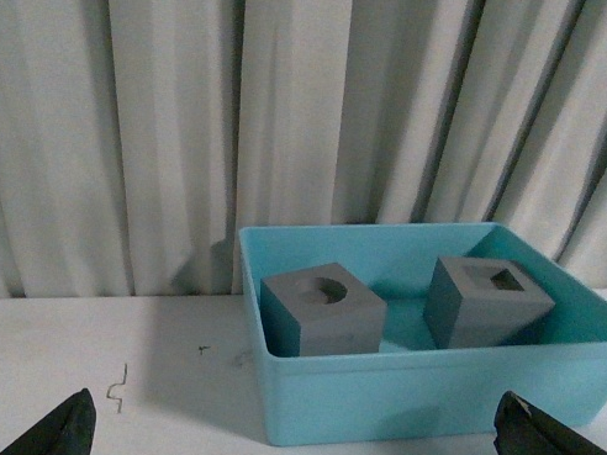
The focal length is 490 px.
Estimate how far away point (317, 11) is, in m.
0.449
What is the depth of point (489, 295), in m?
0.471
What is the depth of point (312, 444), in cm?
42.4
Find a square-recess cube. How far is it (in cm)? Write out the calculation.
Location: (483, 301)
Endpoints: (426, 302), (553, 302)
Apparent size = 553 - 426 = 127 px
Physical size: about 12.6 cm
Depth = focal length * physical size / apparent size = 490 * 12.6 / 127 = 48.6 cm
